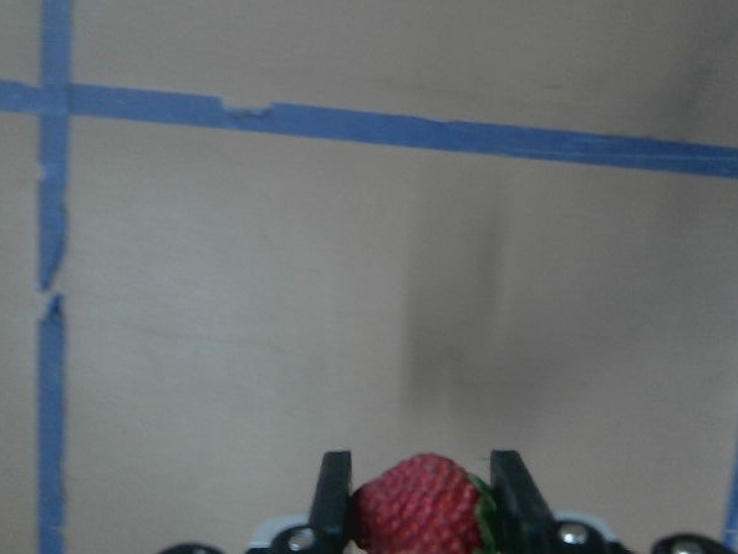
the spot at pixel column 174, row 28 range from camera	184 mm
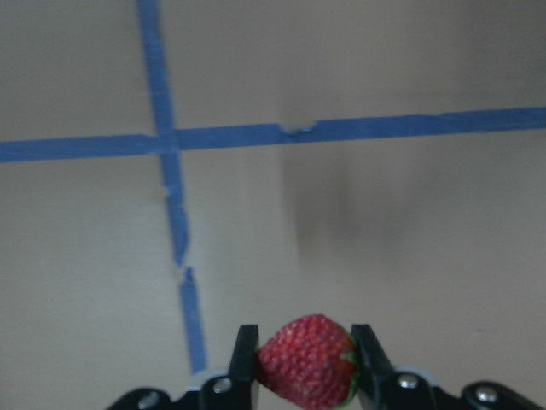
the spot at pixel column 185, row 184 range from camera	189 mm
